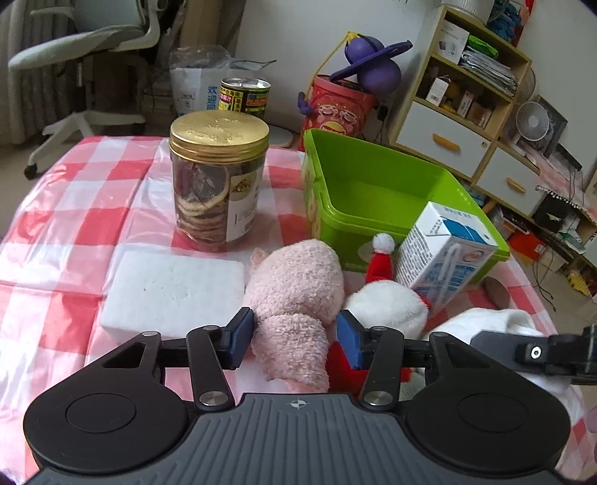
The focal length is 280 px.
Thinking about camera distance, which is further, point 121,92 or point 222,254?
point 121,92

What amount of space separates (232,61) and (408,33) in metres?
0.75

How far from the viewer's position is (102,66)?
3.126ft

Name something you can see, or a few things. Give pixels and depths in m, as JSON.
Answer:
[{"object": "tin can", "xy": [244, 97], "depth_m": 0.241}, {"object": "white foam block", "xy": [172, 294], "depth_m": 0.176}, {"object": "red-and-white checked tablecloth", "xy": [75, 223], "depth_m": 0.226}, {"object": "red Santa hat", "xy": [380, 268], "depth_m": 0.219}, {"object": "pink plush toy", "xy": [298, 287], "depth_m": 0.165}, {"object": "gold lid", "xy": [219, 129], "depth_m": 0.196}]

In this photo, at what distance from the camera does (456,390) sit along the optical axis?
5.7 centimetres

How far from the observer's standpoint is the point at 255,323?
157 millimetres

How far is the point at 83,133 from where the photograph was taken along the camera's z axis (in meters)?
0.76

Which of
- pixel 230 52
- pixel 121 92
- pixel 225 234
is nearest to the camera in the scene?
pixel 225 234

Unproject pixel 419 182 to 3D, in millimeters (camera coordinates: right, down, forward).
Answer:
(199, -115, 419)

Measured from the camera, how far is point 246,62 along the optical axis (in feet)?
3.14

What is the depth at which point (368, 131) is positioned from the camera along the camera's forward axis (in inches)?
44.91

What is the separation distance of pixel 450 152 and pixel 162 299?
3.580 ft

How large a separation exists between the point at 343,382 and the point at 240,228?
15.7 centimetres

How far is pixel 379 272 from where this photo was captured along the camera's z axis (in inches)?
8.62

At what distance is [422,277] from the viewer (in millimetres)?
202

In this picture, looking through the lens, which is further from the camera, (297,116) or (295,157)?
(297,116)

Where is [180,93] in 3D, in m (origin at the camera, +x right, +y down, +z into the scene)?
(-0.440, -0.597, 0.859)

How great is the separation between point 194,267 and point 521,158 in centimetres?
124.8
